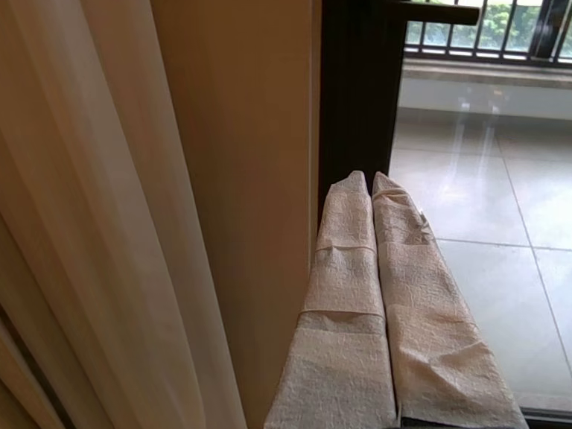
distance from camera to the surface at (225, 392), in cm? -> Estimated at 82.5 centimetres.
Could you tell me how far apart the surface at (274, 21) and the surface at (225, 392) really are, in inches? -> My estimate is 23.3 inches.
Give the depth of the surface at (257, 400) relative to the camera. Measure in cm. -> Depth: 99.9 centimetres.
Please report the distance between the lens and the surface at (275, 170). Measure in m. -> That's 0.638 metres.
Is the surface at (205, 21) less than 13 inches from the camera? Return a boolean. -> False
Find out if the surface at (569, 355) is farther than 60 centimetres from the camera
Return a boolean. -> True
